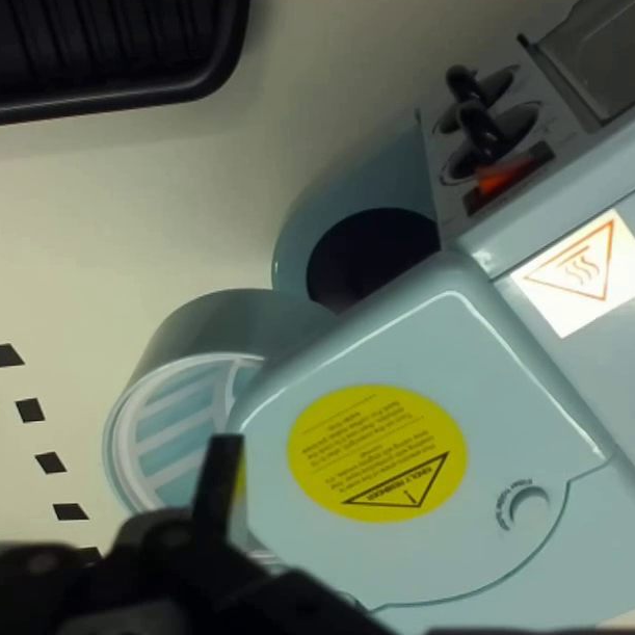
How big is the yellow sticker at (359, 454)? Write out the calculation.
Real span ≈ 6.6 cm
Endpoints: (288, 454), (466, 454)
Span in the image = 466 − 288 = 178 px
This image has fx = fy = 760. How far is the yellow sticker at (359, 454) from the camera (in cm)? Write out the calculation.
Depth = focal length × real span / span in the image = 760 × 6.6 / 178 = 28.2 cm
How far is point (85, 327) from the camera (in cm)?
50.3
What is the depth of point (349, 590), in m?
0.326
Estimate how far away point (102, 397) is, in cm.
53.5
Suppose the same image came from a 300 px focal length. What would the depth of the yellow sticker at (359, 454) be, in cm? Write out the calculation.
Depth = focal length × real span / span in the image = 300 × 6.6 / 178 = 11.1 cm
